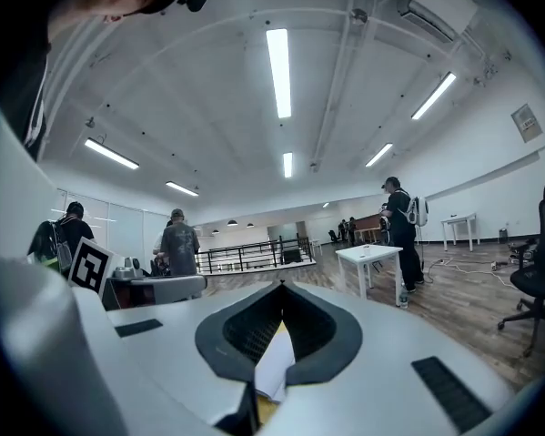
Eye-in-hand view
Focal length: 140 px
Measured from the camera, the spot at pixel x=354, y=176 is 4.5 m away.
The spot at pixel x=298, y=91 and the spot at pixel x=271, y=142 are 1.5 m apart.
From the viewpoint of this photo, the spot at pixel x=165, y=176 is 3.7 m away.
The spot at pixel x=206, y=189 and the spot at pixel x=165, y=176 sit about 1.6 m from each other.
